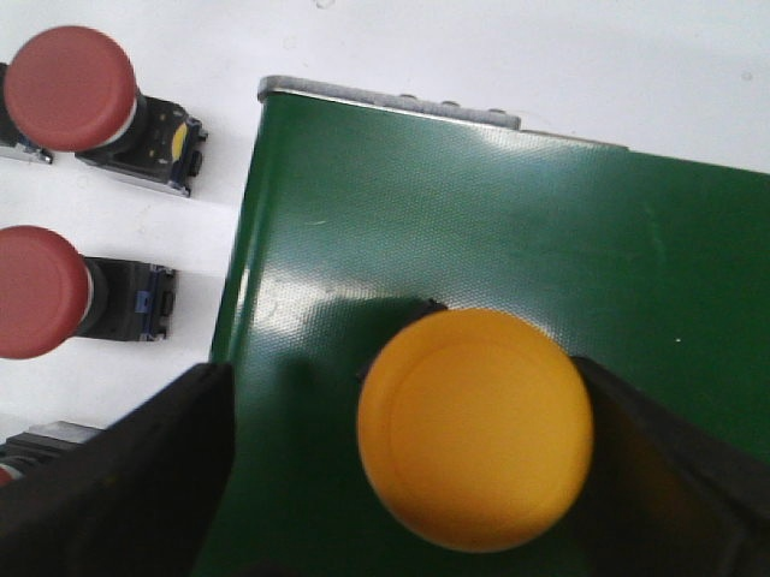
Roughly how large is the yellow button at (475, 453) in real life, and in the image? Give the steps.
Physical size ~ 4.1 cm
Opposite edges: (475, 309), (475, 551)
Size in pixels = 551 - 309 = 242 px
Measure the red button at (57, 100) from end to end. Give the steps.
Physical size ~ 3.8 cm
Opposite edges: (24, 134), (115, 43)
Size in pixels = sqrt((115 - 24)**2 + (134 - 43)**2) = 129 px
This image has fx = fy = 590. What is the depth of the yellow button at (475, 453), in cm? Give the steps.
Distance = focal length * physical size / size in pixels = 590 * 4.1 / 242 = 10.0 cm
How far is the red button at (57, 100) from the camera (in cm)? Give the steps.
Distance = focal length * physical size / size in pixels = 590 * 3.8 / 129 = 17.4 cm
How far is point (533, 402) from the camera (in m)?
0.103
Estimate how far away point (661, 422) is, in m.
0.088
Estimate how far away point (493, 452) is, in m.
0.101
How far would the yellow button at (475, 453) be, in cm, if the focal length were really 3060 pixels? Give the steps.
Distance = focal length * physical size / size in pixels = 3060 * 4.1 / 242 = 51.8 cm
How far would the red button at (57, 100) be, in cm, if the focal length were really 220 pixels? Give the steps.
Distance = focal length * physical size / size in pixels = 220 * 3.8 / 129 = 6.5 cm
